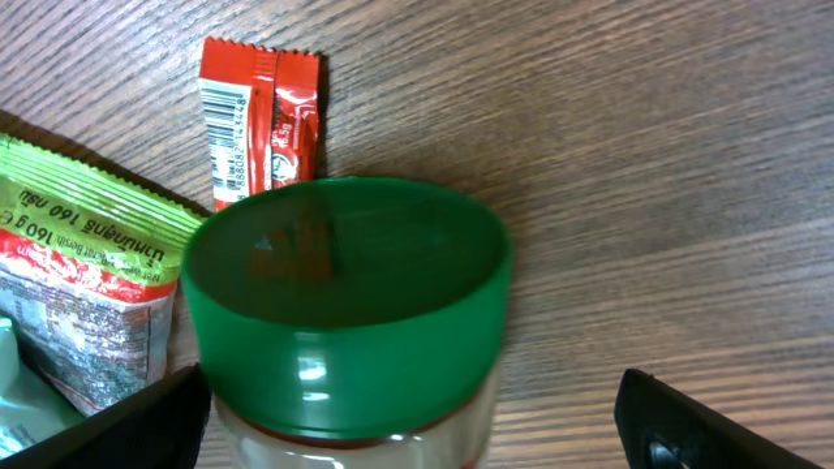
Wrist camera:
Input: To increase the gap between the green packet at (73, 209) and the red-and-white packet at (258, 80) by moving only the green packet at (73, 209), do I sweep it right or left in the image? Format: JSON
Output: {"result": "left"}
Input: To correct an aim that landed on the green packet at (73, 209) when the jar was the target, which way in the image should it move, right or left? Format: JSON
Output: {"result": "right"}
Input: If the image is read out row by row starting from the top, is the barcode reached before the jar? Format: JSON
Output: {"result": "yes"}
Input: From the camera's view, does the barcode add to the count of things on the gripper's left side? Format: JSON
Output: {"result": "yes"}
Input: Nudging the barcode sideways with fingers on its left side in the camera's view: away from the gripper or toward the gripper? Format: JSON
Output: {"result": "toward the gripper"}
